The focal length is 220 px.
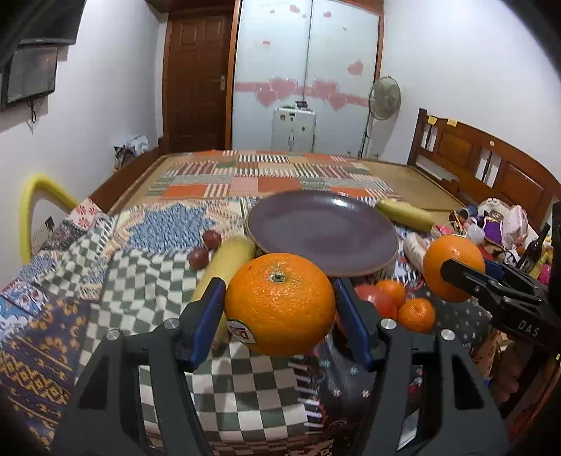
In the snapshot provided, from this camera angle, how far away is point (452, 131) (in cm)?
103.3

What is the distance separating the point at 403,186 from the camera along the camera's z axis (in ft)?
3.520

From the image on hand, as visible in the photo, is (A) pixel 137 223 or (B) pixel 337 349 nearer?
(B) pixel 337 349

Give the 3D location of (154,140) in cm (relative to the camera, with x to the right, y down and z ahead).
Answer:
(-162.8, -110.4, 225.6)

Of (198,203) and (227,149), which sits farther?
(227,149)

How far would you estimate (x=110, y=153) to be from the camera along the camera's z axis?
4.346 feet

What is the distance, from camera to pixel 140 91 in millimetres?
1616

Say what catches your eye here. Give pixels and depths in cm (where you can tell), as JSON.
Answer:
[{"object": "purple plate", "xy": [323, 232], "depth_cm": 27.8}, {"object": "patterned bedspread", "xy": [147, 281], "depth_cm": 18.2}, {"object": "orange", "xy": [279, 304], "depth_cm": 9.4}, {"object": "tomato", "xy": [377, 302]}]

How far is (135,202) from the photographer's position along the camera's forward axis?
27.58 inches

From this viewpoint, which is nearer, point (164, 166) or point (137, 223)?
point (137, 223)

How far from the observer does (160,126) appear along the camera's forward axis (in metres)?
2.265

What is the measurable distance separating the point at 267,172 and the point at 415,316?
0.939m

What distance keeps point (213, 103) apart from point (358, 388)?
2829 mm

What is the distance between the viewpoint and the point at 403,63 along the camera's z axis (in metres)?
1.340

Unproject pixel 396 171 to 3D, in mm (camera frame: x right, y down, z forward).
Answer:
(796, -379, 1311)

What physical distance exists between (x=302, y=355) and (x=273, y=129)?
181.5 centimetres

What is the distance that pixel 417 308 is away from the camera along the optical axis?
0.472 ft

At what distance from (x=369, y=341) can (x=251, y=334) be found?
0.176 feet
